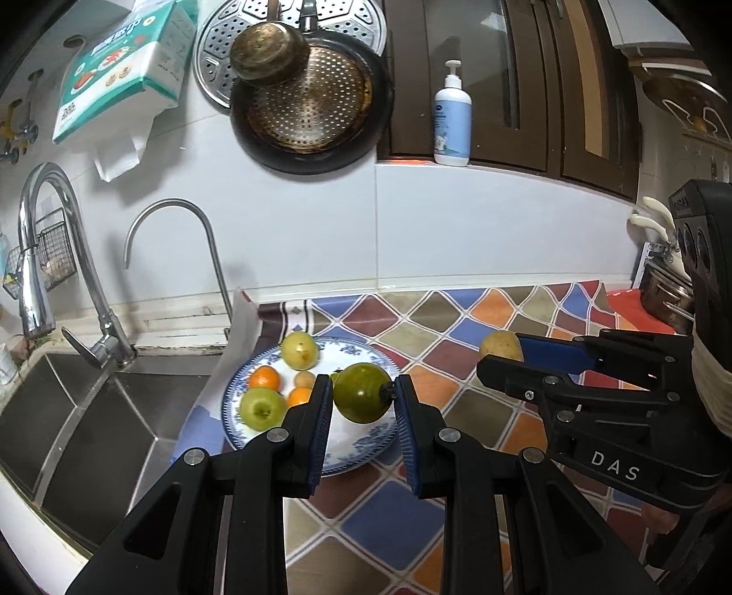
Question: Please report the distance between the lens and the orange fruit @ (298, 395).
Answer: The range from the camera to the orange fruit @ (298, 395) is 283 millimetres.

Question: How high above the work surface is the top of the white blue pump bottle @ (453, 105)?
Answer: Measured up from the work surface, the highest point of the white blue pump bottle @ (453, 105) is at 375 millimetres.

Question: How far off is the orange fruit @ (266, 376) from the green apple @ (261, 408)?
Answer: The green apple @ (261, 408) and the orange fruit @ (266, 376) sit about 51 millimetres from each other.

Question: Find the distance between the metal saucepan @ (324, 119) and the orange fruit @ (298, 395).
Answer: The real-world distance between the metal saucepan @ (324, 119) and the orange fruit @ (298, 395) is approximately 332 millimetres.

